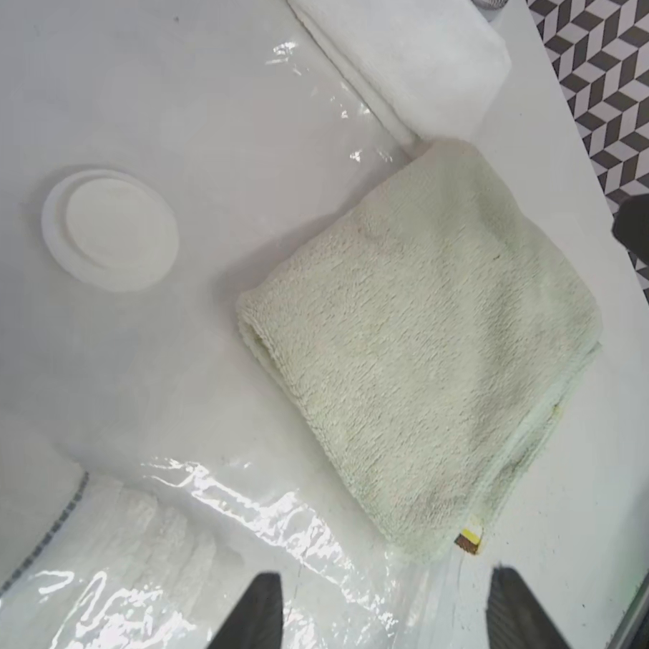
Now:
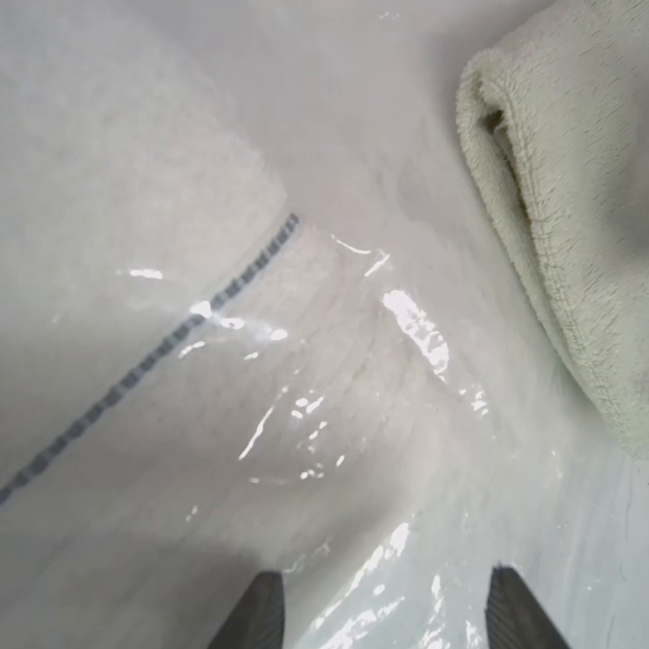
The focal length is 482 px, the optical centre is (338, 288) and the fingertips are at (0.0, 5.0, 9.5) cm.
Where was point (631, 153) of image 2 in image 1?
[397, 321]
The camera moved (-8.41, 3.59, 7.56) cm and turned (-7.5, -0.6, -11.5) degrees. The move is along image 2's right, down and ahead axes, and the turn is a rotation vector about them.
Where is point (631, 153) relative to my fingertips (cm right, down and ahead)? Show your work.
In image 1: (397, 321)
Lens distortion: small
Corrected for the turn = (397, 321) rotated by (7.5, 0.6, 11.5) degrees = (401, 270)
Disparity in x = 401 - 631 = -230 px
Pixels from centre = 401 - 338 = 63 px
Depth = (focal length * move right - pixels from centre * move ahead) / disparity = (482 * (-8.41) - 63 * 7.56) / (-230) = (-4053.62 - 476.28) / (-230) = -4529.9 / (-230) = 19.7 cm
Right of the camera: about 11.9 cm
Down from the camera: about -5.2 cm
Offset = (right, down, depth) - fingertips = (11.9, -5.2, 19.7) - (0.0, 5.0, 9.5) = (11.9, -10.2, 10.2) cm
Would the fingertips close on that exact spot? no
